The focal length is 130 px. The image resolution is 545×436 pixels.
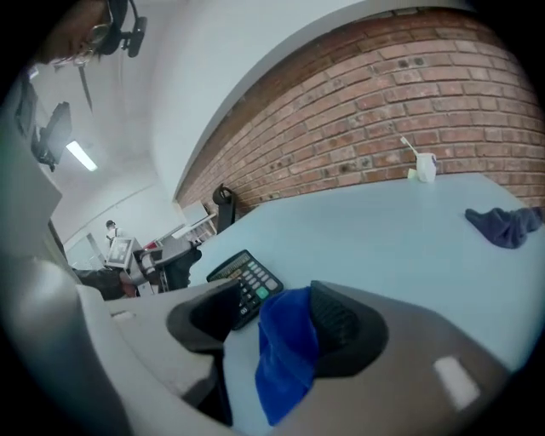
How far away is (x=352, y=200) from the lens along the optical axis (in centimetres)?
43.9

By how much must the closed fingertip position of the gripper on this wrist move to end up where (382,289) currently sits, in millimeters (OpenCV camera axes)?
(179, 61, 45)

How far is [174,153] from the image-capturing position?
1.31 metres

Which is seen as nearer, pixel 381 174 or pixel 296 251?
pixel 296 251

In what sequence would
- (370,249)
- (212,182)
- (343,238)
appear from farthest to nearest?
(212,182)
(343,238)
(370,249)

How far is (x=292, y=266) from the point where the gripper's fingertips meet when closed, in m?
0.20

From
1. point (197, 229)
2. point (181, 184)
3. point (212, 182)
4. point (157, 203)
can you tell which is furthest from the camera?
point (157, 203)

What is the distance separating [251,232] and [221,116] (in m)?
0.80

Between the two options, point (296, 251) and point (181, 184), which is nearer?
point (296, 251)

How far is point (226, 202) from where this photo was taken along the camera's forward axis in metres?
1.01

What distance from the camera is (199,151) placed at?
1.11 m

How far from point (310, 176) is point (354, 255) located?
1.696 feet

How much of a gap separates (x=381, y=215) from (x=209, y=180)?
154.9 centimetres

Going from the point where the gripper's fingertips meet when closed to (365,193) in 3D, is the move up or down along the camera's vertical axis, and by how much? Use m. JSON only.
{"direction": "up", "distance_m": 0.144}

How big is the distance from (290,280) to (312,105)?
2.260ft

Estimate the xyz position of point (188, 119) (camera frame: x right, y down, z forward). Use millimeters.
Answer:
(-710, -816, 807)

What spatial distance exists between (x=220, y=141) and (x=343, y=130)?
921 millimetres

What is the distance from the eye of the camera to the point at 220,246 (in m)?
0.58

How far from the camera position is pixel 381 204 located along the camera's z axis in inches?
13.21

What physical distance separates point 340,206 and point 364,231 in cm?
17.4

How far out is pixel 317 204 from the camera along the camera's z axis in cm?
54.4

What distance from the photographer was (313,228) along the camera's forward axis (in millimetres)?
398

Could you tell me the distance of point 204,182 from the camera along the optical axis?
1.46m

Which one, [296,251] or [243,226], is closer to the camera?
[296,251]

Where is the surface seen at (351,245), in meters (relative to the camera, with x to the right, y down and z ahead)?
(0.178, 0.065, 0.267)

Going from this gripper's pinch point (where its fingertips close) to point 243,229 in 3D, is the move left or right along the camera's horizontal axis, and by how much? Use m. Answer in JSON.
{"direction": "left", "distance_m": 0.149}

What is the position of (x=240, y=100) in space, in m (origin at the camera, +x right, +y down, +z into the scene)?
(-0.209, -0.735, 0.637)
